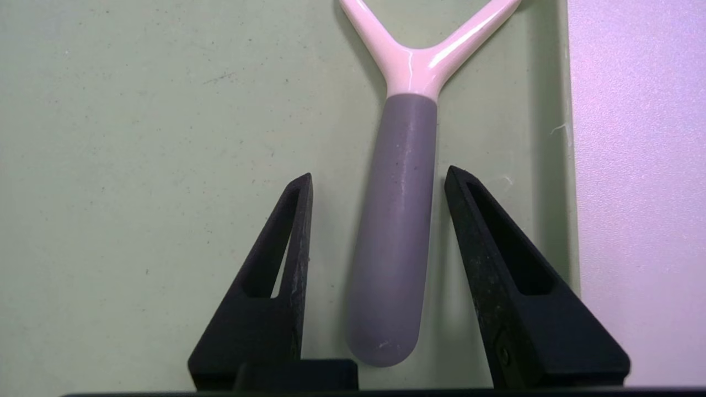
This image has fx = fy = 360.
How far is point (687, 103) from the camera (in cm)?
13.2
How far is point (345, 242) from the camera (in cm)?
15.0
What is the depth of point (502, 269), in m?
0.08
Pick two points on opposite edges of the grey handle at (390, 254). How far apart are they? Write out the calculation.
Actual span ~ 9.3 cm
Edges: (376, 366), (412, 94)
Span in the image = sqrt((412 - 376)**2 + (366 - 94)**2) = 274 px
